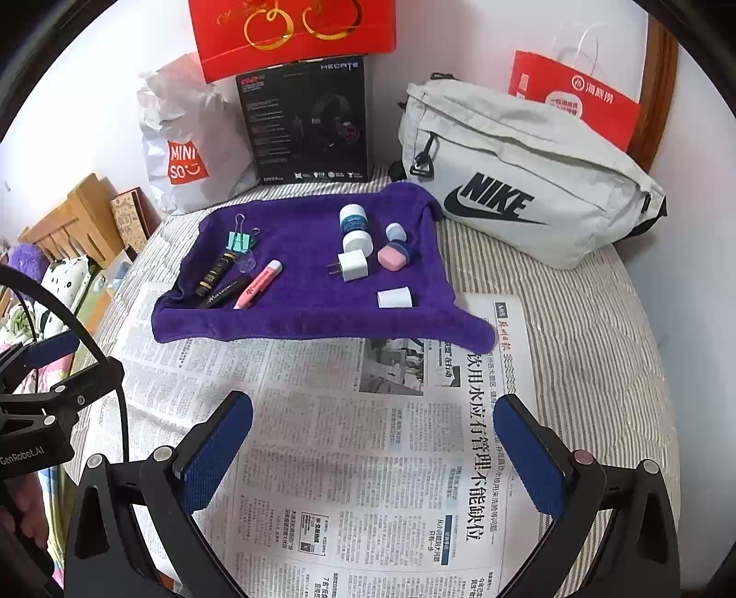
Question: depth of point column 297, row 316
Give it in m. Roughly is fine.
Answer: 0.27 meters

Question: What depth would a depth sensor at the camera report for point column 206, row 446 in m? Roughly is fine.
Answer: 0.07 meters

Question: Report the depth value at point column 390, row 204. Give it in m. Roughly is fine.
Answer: 0.38 meters

